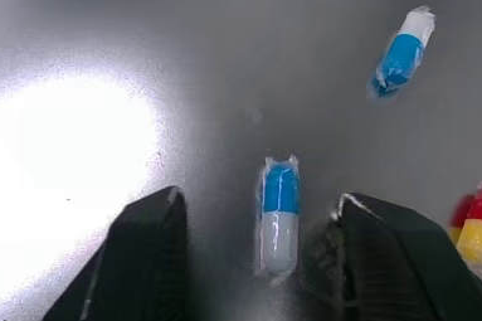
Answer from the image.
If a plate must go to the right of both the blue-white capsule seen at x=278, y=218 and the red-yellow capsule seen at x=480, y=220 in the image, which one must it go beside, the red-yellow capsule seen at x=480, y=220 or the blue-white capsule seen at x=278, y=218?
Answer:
the red-yellow capsule
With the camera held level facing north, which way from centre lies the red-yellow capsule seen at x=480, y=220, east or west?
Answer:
east
